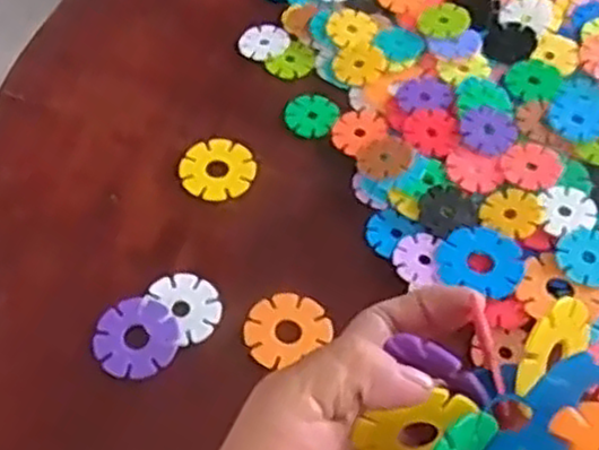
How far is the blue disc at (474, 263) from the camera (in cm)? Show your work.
Edge pixels: (435, 263), (524, 263)
Actual size ≈ 4.7 cm
Size in the image = 524 - 435 = 89 px
Focal length ≈ 810 px
Depth = focal length * actual size / size in the image = 810 * 4.7 / 89 = 42.8 cm
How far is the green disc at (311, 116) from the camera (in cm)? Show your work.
Edge pixels: (282, 115), (340, 115)
Actual size ≈ 3.5 cm
Size in the image = 340 - 282 = 58 px
Depth = focal length * actual size / size in the image = 810 * 3.5 / 58 = 48.9 cm
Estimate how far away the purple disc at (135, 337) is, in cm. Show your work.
Edge pixels: (92, 337), (180, 337)
Actual size ≈ 4.5 cm
Size in the image = 180 - 92 = 88 px
Depth = focal length * actual size / size in the image = 810 * 4.5 / 88 = 41.4 cm
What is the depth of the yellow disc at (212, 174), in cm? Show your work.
Edge pixels: (177, 170), (257, 170)
Actual size ≈ 4.7 cm
Size in the image = 257 - 177 = 80 px
Depth = focal length * actual size / size in the image = 810 * 4.7 / 80 = 47.6 cm
